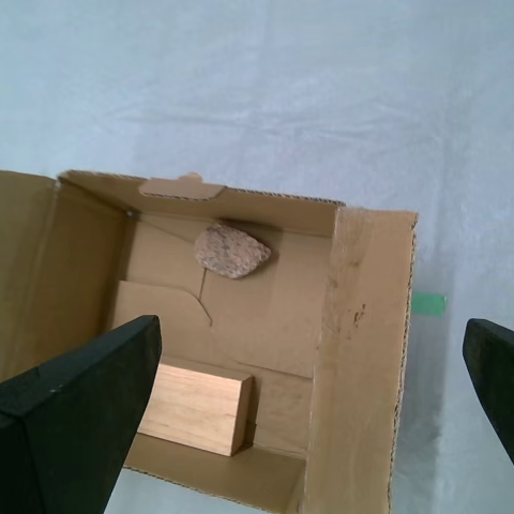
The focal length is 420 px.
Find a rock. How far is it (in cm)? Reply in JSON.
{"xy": [228, 252], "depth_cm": 36.7}
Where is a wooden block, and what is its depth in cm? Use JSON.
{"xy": [197, 409], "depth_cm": 33.6}
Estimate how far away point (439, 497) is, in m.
0.328
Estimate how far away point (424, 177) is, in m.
0.375
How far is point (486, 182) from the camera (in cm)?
36.4
